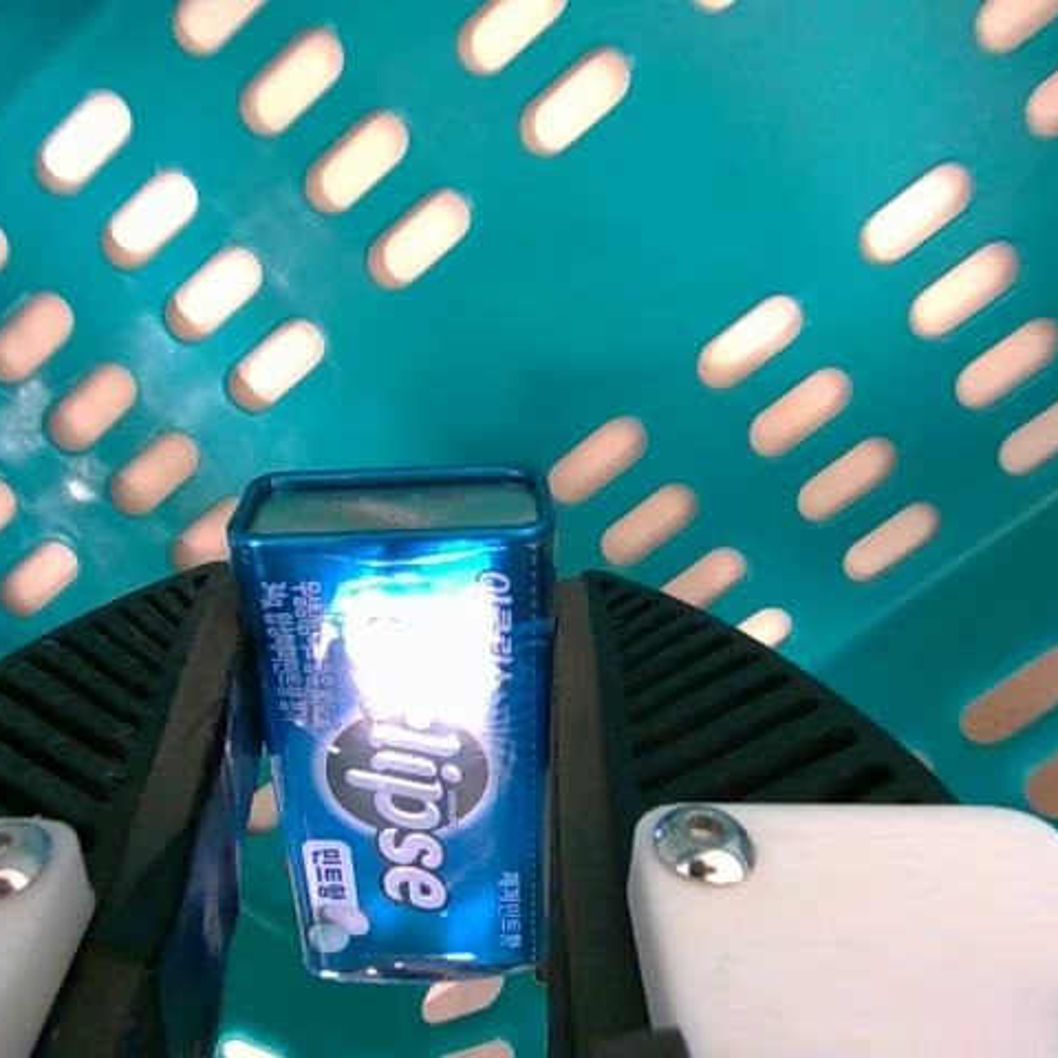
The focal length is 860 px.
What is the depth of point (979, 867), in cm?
6.5
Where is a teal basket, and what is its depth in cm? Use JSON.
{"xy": [805, 276], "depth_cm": 16.7}
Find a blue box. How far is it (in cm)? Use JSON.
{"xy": [393, 585], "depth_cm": 10.8}
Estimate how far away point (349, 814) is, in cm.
12.0
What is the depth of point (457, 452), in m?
0.178
